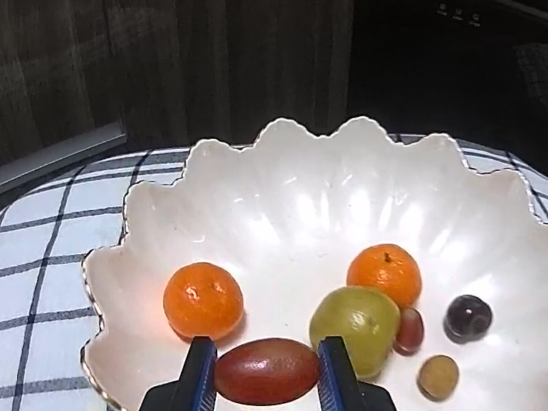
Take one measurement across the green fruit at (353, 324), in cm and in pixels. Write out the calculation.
True span ≈ 4.3 cm
Opposite edges: (321, 302), (390, 349)
Span in the image = √((390 − 321)² + (349 − 302)²) = 83 px
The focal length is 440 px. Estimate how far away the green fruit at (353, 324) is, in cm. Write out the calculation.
Depth = focal length × true span ÷ span in the image = 440 × 4.3 ÷ 83 = 22.8 cm
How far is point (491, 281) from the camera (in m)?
0.266
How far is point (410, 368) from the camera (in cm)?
23.3
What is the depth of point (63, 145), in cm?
54.7
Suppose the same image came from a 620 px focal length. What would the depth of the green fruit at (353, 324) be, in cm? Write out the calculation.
Depth = focal length × true span ÷ span in the image = 620 × 4.3 ÷ 83 = 32.1 cm
